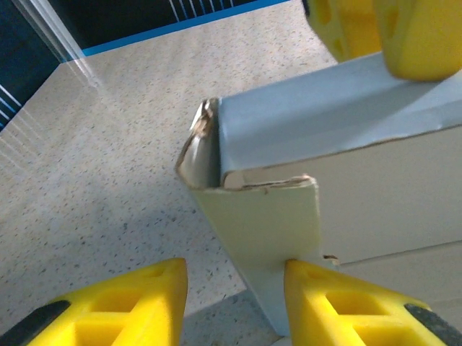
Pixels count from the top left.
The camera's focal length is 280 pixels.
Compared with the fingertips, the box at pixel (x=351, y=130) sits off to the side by 0.028 m to the right.
